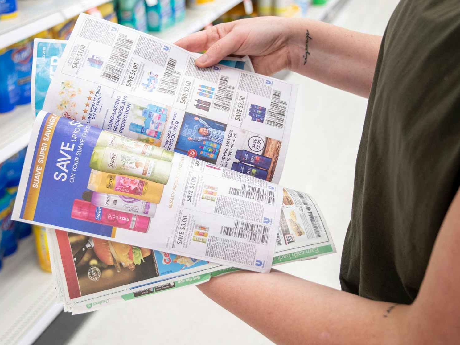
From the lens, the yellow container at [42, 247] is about 196.2 cm away.
